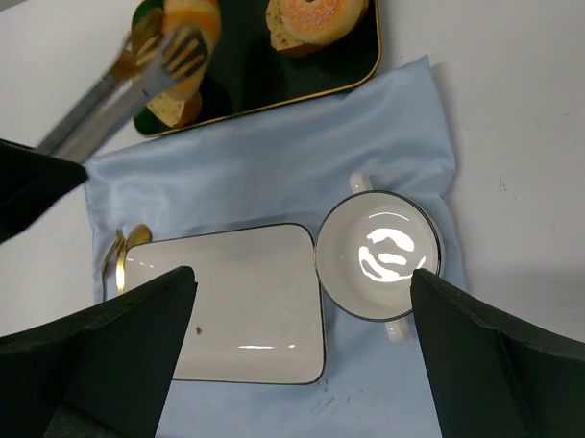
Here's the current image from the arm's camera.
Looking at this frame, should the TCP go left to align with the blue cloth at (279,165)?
Yes
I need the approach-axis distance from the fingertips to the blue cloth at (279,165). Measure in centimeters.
22
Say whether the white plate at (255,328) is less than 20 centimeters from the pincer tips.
No
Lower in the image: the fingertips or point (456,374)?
Point (456,374)
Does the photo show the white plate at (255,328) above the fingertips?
No
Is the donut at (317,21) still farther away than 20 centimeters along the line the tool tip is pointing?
Yes
